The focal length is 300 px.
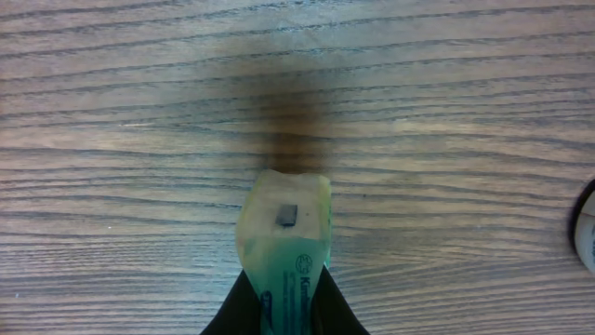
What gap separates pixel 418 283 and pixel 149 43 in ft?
0.55

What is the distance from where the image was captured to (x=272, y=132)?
13.2 centimetres

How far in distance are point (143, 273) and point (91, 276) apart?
0.03m

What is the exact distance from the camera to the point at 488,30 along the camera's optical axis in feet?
0.41

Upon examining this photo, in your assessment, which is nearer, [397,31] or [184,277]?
[397,31]

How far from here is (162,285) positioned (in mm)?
150

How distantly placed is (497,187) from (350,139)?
76 mm

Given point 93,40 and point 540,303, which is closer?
point 93,40

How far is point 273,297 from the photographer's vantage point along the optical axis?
0.229ft

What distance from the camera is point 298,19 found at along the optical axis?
0.396 ft

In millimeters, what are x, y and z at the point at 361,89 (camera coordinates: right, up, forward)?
(28, 33, 129)

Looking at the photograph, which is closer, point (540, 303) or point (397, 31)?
point (397, 31)

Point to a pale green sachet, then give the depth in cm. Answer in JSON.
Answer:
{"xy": [283, 232], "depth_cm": 7.3}

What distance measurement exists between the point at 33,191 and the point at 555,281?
0.26 metres

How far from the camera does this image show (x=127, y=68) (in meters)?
0.12

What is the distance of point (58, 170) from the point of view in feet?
0.43

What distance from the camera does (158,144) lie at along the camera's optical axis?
0.432ft

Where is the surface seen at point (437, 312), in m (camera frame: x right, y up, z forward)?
(0.077, -0.078, 0.161)
